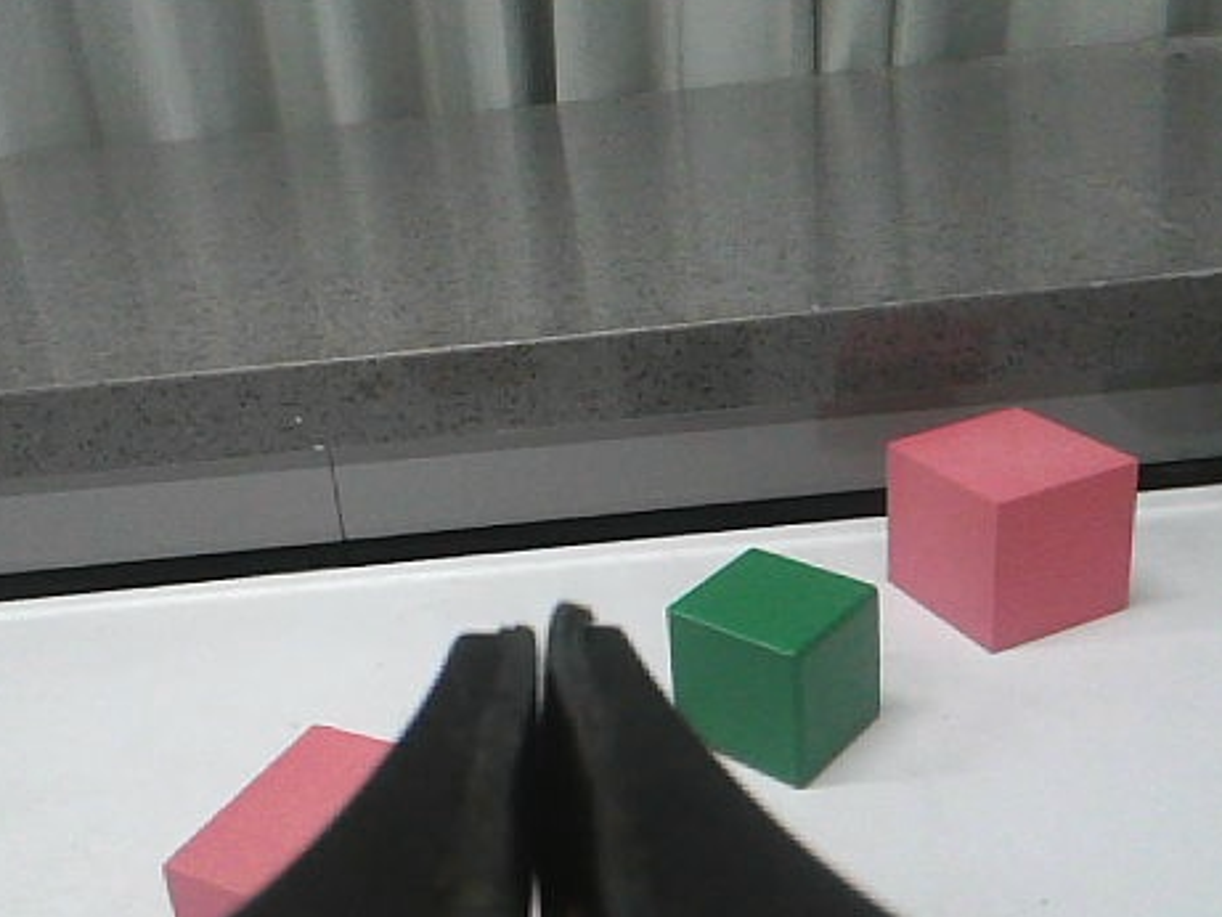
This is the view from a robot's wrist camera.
[request] For a person standing where the camera is and facing the same way, which hand, right or left, is farther from the pink cube seen at (274,833)?
[reply] right
[request] With the gripper at the image centre, which of its sides is less likely to bump the pink cube seen at (274,833), left or right?
[reply] right
[request] Reading the picture downward from its upper edge, which comes last, the pink cube seen at (274,833) or the green cube seen at (775,666)?
[reply] the pink cube
[request] Suppose the image is a map with north at the bottom. Is the pink cube seen at (274,833) north of the green cube seen at (775,666)?
[reply] yes
